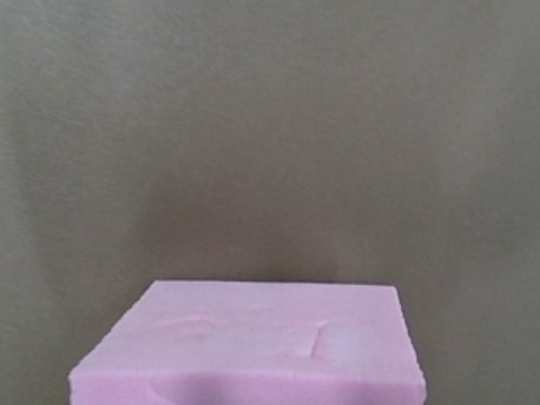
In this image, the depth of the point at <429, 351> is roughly 18.1 cm.
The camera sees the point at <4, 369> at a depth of 17.8 cm.
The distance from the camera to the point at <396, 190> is 17.1 cm.
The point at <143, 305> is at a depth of 14.3 cm.
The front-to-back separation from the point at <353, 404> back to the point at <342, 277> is 6.7 cm.
